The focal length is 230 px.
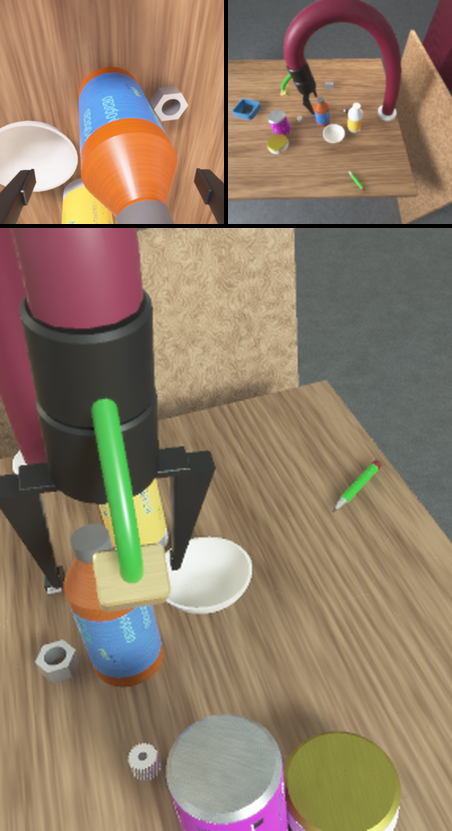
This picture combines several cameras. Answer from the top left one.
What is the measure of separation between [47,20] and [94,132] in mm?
113

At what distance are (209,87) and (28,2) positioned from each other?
19.8 cm

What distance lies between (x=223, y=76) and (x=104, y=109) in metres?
0.159

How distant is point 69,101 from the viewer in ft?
0.791

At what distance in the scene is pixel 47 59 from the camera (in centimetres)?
21.5

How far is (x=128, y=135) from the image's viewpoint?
0.443ft

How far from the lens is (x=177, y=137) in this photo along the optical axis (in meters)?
0.289

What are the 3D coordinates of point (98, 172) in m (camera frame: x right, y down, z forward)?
(-0.008, 0.036, 0.134)

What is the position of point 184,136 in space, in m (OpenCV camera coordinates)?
(0.091, 0.031, 0.289)

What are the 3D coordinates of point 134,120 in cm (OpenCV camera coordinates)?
(1.5, 0.5, 14.7)

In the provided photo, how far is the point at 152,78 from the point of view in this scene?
9.46 inches

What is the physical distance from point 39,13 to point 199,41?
151 millimetres

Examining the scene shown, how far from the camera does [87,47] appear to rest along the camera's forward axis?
21.4 centimetres

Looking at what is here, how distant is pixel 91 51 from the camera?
0.712 feet

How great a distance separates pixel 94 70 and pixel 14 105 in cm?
9.0

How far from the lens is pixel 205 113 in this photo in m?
0.274

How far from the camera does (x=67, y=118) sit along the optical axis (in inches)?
9.91
